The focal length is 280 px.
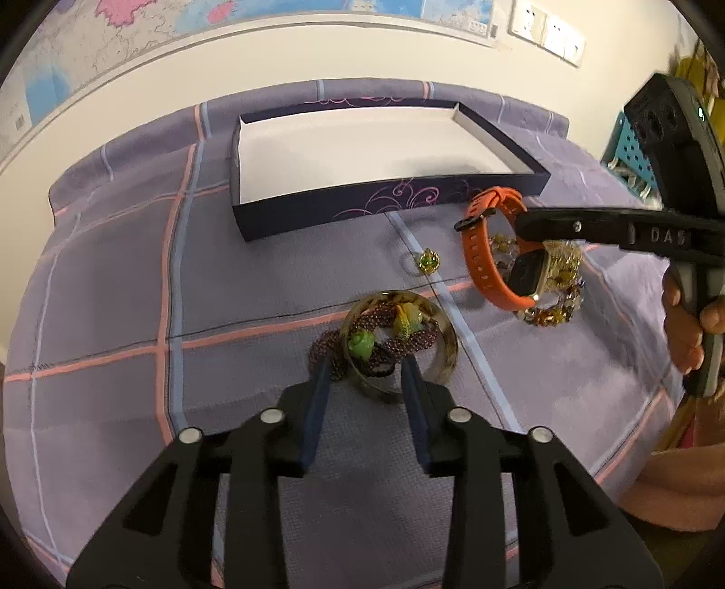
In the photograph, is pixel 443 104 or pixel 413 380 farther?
pixel 443 104

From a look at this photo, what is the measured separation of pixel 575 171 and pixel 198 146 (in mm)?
533

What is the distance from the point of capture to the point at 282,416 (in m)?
0.075

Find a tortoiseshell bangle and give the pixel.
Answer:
[442,335]

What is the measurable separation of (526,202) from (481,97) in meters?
0.292

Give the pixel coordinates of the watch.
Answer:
(494, 253)

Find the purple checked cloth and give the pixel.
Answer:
[113, 290]

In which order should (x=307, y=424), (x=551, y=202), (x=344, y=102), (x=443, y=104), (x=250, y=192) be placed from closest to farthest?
(x=307, y=424)
(x=250, y=192)
(x=551, y=202)
(x=344, y=102)
(x=443, y=104)

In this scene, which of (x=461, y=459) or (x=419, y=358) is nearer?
(x=461, y=459)

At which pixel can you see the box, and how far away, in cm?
[362, 208], 19.4 cm

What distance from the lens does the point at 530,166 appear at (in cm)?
24.7

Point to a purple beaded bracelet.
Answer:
(384, 329)

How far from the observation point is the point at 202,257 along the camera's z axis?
0.168 metres

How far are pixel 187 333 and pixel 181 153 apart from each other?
250 mm

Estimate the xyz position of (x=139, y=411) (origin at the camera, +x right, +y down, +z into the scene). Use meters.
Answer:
(-0.124, 0.065, 0.106)

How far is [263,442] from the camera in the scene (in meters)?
0.064

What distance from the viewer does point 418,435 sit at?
7.8 cm

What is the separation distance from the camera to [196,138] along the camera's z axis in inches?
11.40

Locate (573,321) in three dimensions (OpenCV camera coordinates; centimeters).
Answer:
(15.4, 2.1, 16.2)

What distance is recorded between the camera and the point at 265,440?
0.066m

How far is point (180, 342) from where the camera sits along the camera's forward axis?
0.133 metres

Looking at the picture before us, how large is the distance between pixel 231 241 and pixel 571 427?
0.839 ft
